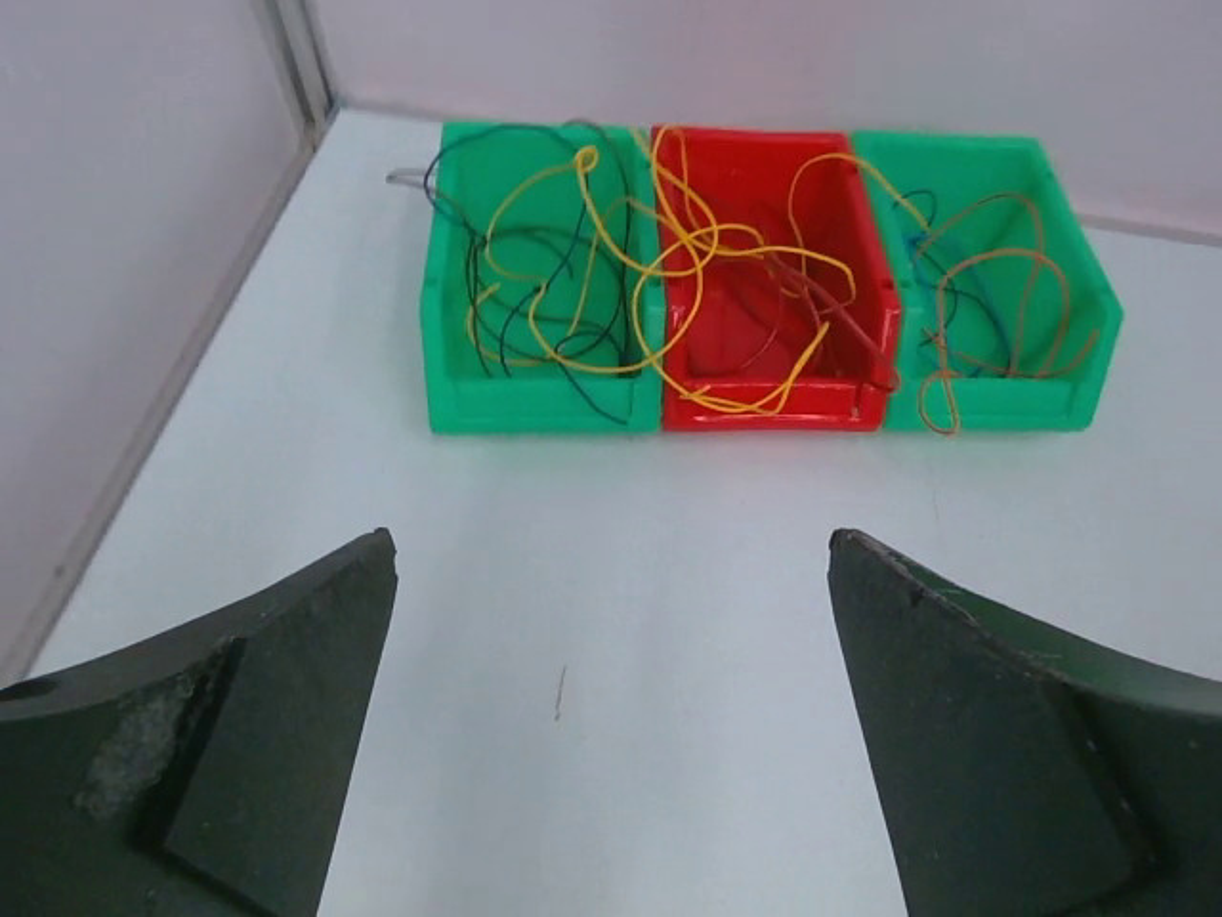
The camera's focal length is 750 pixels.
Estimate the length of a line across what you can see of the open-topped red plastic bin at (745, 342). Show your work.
True span ≈ 11.8 cm
Opposite edges: (667, 277), (890, 277)
Apparent span = 890 - 667 = 223 px
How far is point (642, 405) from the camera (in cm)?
39.0
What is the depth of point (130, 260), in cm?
42.4
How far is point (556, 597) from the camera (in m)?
0.374
